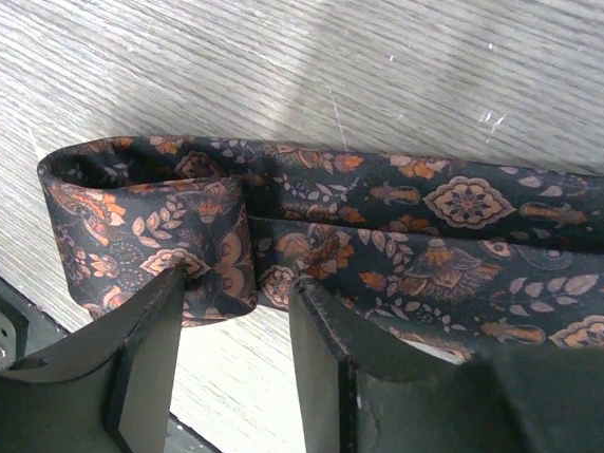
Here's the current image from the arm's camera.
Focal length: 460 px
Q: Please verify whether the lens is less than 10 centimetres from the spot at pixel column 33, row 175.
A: No
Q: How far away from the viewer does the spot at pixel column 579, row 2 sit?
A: Approximately 10.7 centimetres.
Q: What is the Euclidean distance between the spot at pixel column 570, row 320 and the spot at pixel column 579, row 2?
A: About 7.3 centimetres, straight-line.
